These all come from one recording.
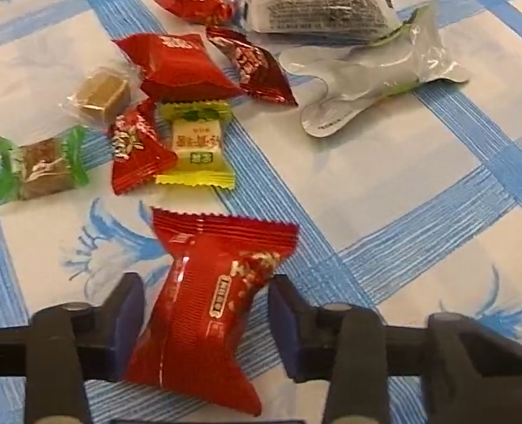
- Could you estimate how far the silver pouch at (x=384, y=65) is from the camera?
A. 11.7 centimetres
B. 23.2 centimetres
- B
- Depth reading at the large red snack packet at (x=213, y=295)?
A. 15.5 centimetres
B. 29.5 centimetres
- A
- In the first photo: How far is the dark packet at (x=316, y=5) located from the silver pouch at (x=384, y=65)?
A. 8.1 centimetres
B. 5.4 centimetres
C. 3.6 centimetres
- B
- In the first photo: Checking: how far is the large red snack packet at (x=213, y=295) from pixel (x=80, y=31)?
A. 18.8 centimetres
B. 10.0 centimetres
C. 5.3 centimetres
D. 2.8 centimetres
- A
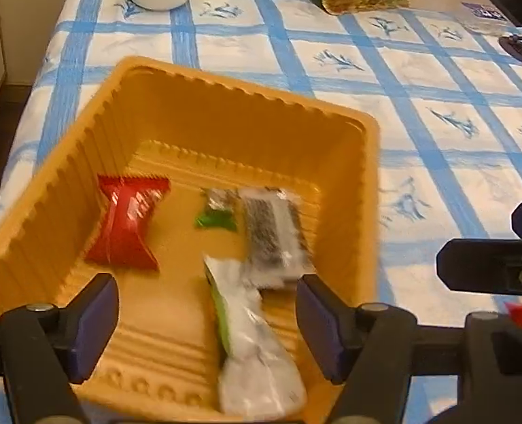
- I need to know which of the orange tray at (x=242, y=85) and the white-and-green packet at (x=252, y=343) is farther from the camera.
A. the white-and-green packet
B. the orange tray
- B
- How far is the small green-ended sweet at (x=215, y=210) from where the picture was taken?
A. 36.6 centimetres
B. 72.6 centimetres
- A
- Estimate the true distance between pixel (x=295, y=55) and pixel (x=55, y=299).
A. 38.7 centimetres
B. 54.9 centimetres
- A
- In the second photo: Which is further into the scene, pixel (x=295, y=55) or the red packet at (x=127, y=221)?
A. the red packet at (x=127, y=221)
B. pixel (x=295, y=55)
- B
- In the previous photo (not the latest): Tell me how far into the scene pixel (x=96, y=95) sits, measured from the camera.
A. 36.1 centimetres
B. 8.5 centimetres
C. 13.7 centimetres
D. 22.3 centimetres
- D
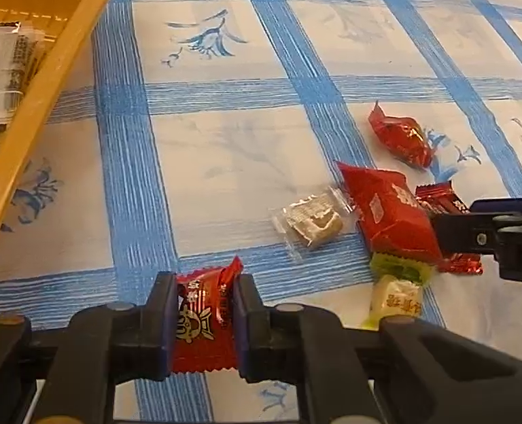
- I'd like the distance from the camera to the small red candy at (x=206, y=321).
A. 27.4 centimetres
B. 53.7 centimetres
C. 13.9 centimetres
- C
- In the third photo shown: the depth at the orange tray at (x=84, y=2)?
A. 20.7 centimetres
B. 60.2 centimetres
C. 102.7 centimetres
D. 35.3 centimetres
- A
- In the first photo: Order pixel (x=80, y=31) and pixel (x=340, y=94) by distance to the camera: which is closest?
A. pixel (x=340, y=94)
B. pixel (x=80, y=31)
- A
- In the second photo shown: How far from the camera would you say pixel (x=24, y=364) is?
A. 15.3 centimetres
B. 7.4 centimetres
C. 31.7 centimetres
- B
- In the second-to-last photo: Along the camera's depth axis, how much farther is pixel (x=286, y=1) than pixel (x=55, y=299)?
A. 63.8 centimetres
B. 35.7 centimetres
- B
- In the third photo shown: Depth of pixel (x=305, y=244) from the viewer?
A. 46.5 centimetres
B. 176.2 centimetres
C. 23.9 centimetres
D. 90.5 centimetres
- C
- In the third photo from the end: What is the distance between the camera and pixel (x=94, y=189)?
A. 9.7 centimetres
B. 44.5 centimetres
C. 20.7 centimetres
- C
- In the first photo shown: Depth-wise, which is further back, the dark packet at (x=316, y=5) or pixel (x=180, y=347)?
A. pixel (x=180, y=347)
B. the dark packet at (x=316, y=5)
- B
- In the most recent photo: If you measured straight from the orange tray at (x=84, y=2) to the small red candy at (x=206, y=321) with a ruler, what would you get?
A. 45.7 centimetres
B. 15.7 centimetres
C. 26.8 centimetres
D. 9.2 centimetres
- B
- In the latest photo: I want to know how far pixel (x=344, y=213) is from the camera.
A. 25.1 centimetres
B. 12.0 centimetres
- A
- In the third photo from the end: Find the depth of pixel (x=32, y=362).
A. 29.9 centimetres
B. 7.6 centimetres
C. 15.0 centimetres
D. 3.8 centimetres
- B
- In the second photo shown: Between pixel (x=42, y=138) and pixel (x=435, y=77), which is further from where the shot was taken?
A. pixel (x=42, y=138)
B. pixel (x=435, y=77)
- B
